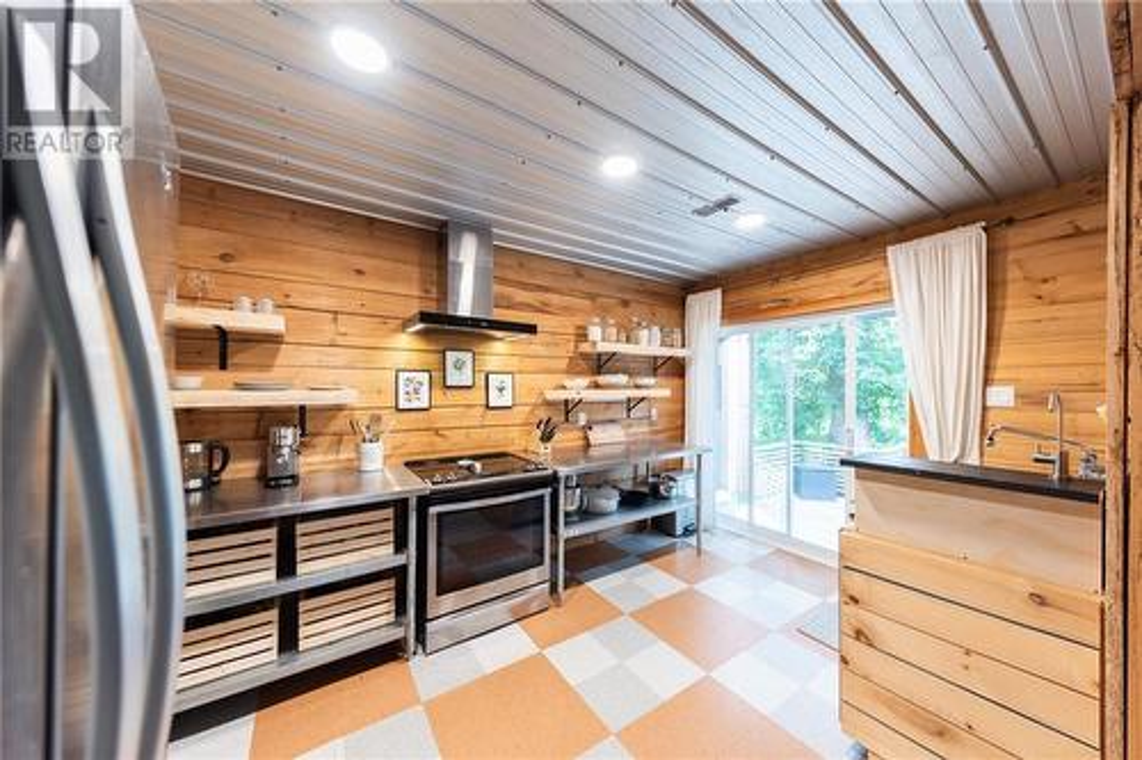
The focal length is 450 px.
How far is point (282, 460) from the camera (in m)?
2.246
